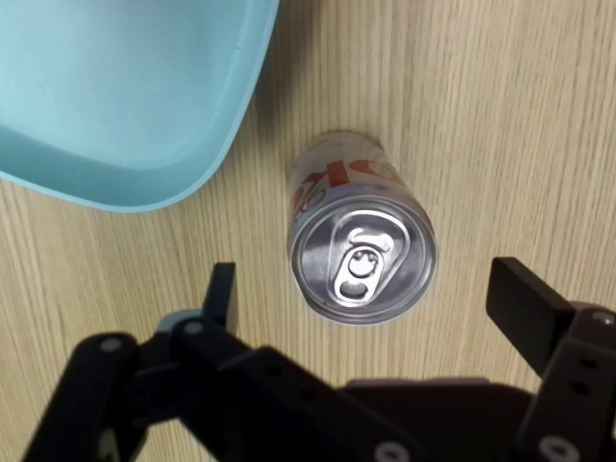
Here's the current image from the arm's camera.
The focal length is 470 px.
Could you estimate how far the teal dish at (x=77, y=77) is from the camera in inches?
Answer: 9.6 in.
Does the gap between the lens and the point at (x=81, y=409) exceed 1.5 in?
Answer: Yes.
Compute the depth of the point at (x=332, y=157) in camera coordinates. I need it in inches.
Answer: 8.2 in.
i need the depth for the point at (x=62, y=127)
I need it in inches.
Answer: 10.0 in.
What's the range from the camera to the point at (x=301, y=110) in inches?
Answer: 10.0 in.
In the actual world, the point at (x=332, y=157) is how far from the teal dish at (x=77, y=77) in inches?
Answer: 5.8 in.
Who is nearer to the camera, the point at (x=88, y=40) or the point at (x=412, y=409)?
Answer: The point at (x=412, y=409).
What is the true 3D distance from the point at (x=81, y=409) to the point at (x=88, y=40) in inches?
Answer: 8.5 in.
